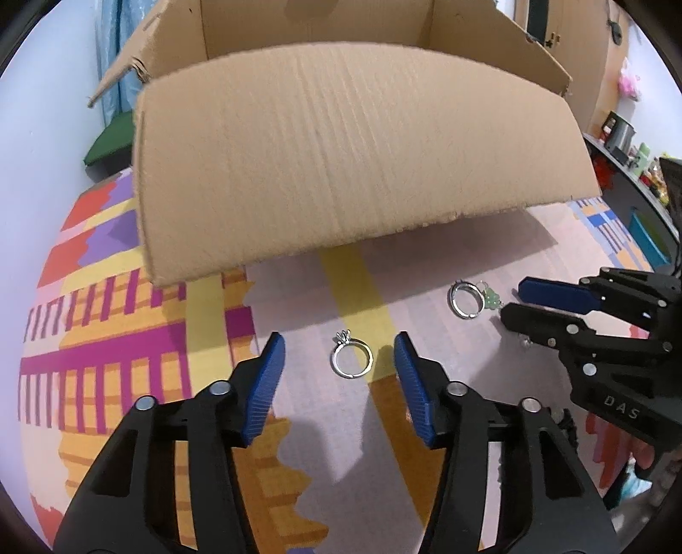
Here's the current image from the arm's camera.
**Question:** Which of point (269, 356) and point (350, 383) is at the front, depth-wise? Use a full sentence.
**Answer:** Between point (269, 356) and point (350, 383), the one more in the foreground is point (269, 356).

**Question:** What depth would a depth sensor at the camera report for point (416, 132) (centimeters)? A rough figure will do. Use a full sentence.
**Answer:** The z-distance from the camera to point (416, 132) is 9 centimeters.

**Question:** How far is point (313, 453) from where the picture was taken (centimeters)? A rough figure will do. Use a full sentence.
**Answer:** The distance from the camera to point (313, 453) is 10 centimeters.

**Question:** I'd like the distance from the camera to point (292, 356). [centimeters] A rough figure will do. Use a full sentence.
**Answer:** Point (292, 356) sits 13 centimeters from the camera.

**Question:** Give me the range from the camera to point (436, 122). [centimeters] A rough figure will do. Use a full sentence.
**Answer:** The z-distance from the camera to point (436, 122) is 9 centimeters.

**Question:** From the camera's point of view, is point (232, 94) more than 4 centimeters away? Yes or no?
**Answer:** yes

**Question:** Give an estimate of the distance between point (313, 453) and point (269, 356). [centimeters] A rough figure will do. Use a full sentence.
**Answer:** Measured point to point, point (313, 453) and point (269, 356) are 5 centimeters apart.

